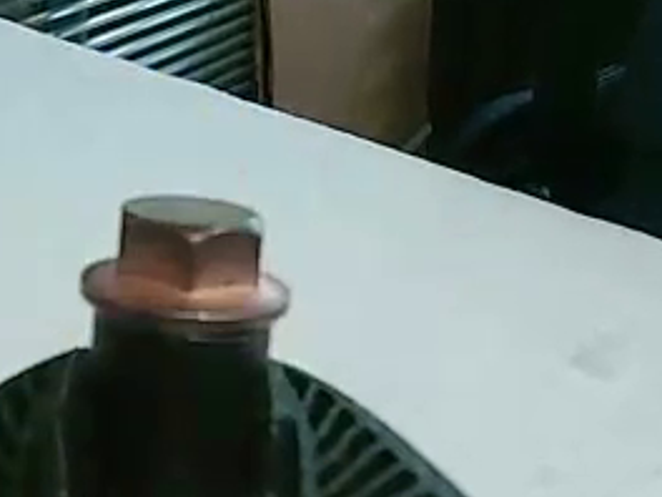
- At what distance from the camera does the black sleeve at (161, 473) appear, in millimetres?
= 124
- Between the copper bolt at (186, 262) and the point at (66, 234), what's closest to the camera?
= copper bolt at (186, 262)
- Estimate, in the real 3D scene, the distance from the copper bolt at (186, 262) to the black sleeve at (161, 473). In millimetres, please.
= 24
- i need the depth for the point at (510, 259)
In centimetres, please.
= 45.5
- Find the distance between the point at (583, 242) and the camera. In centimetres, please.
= 47.6
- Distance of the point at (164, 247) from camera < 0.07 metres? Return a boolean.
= false
